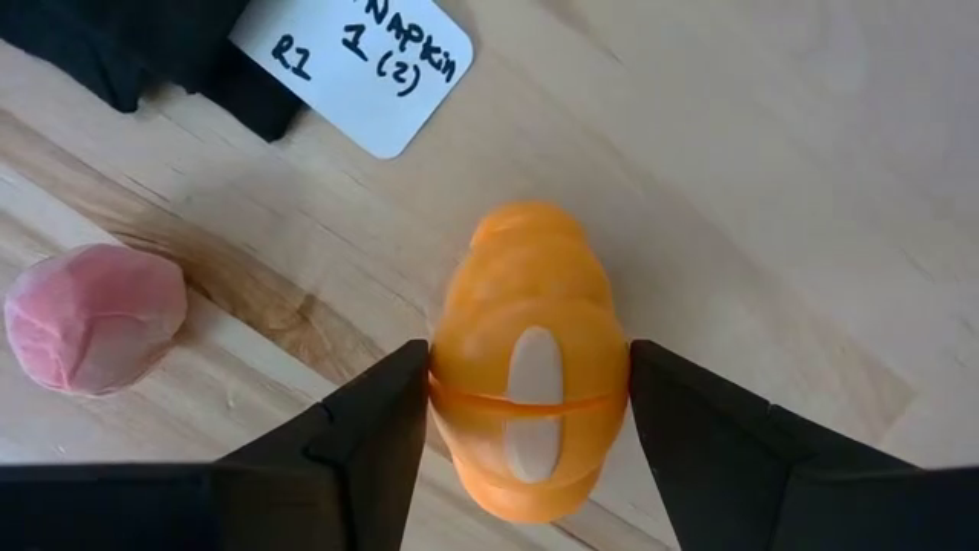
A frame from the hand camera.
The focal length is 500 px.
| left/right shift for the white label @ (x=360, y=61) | left: 40 millimeters |
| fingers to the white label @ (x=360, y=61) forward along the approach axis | 25 millimeters |
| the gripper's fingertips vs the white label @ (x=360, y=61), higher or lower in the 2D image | lower |
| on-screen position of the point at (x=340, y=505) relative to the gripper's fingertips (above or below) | below |
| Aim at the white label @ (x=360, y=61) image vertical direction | up |
